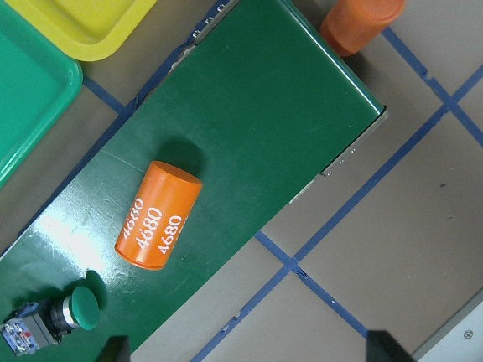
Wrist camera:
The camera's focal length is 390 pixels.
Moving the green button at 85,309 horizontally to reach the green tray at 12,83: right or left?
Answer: left
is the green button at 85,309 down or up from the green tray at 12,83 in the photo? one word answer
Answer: down
